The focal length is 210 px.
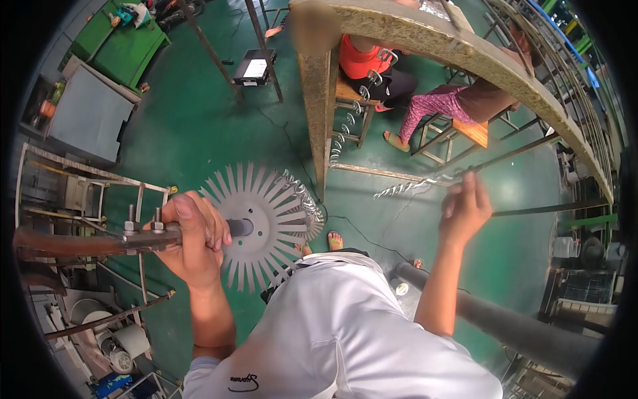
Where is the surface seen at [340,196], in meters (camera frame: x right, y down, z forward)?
(0.140, -0.006, 1.551)

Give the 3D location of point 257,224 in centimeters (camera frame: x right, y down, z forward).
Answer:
(-10.3, 4.3, 31.4)

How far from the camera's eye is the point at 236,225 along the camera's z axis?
31.4cm

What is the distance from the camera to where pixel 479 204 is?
250 millimetres

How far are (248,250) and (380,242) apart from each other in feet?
4.41

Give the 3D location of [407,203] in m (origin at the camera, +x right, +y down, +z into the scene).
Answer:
(0.680, 0.047, 1.543)

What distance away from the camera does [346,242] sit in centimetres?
149.9

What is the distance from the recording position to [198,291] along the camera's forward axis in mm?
181

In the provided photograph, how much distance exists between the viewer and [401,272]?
1.40 m

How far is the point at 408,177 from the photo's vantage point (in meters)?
1.25

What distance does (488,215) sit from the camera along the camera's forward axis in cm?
25.4

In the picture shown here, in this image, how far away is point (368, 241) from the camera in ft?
4.89

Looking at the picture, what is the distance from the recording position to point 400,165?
1739 millimetres

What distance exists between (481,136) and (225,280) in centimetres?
148.2
